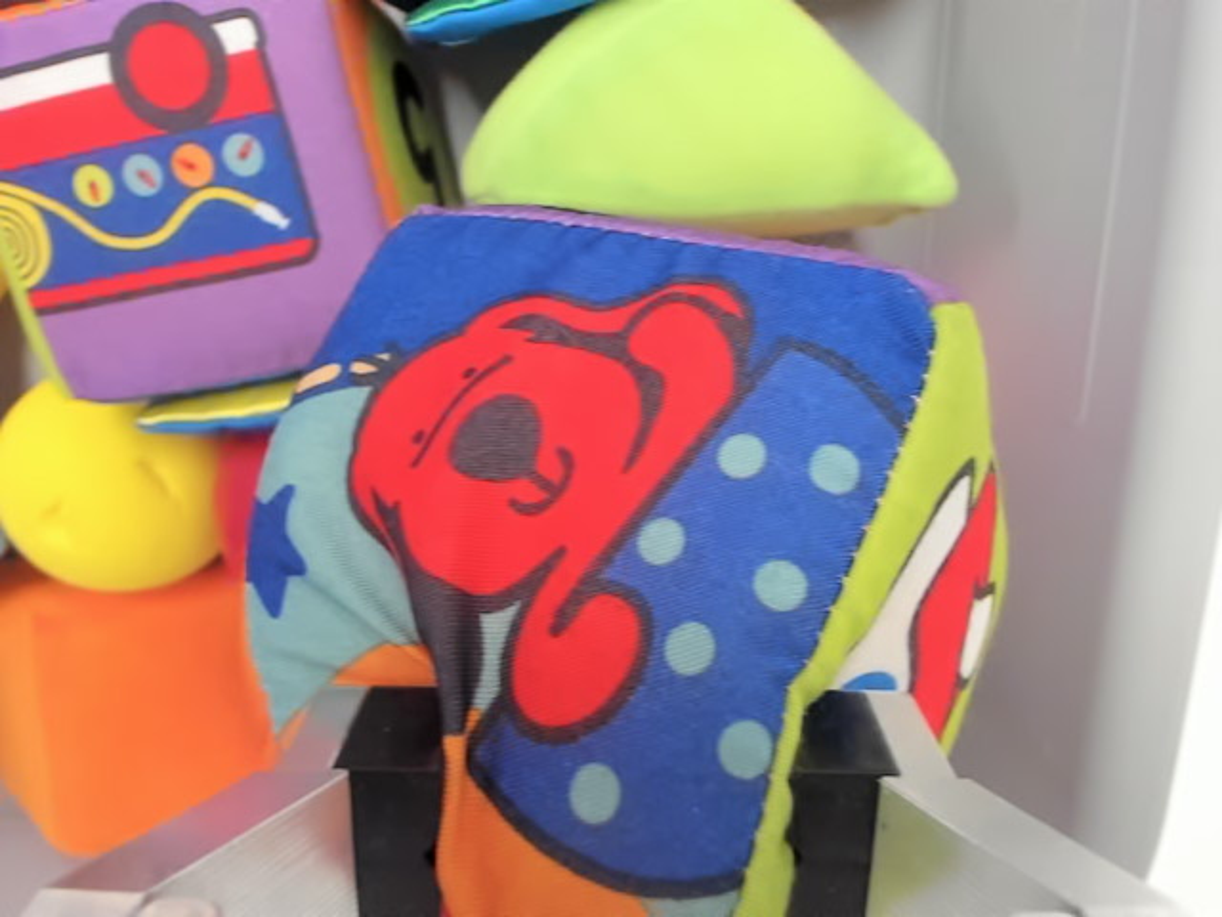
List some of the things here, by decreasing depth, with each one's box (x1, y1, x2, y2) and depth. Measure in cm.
- orange toy block: [0, 562, 275, 856]; 27.1 cm
- yellow ball: [0, 382, 220, 592]; 23.9 cm
- purple fabric toy block: [0, 0, 454, 401]; 19.4 cm
- lime green soft toy: [464, 0, 957, 237]; 18.6 cm

